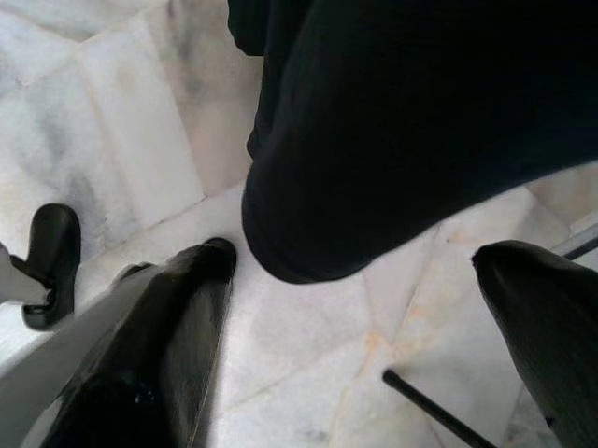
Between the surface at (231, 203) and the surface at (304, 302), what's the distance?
Around 0.211 meters, point to point.
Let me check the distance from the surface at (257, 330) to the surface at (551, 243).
They're about 0.572 meters apart.
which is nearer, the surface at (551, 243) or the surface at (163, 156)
The surface at (163, 156) sits closer.
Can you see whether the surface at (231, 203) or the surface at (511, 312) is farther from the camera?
I think the surface at (231, 203).
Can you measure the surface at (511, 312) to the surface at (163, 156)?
Somewhere around 0.595 meters.
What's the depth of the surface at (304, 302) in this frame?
I'd say 0.645 meters.
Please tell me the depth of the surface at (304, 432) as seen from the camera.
It's 0.655 meters away.
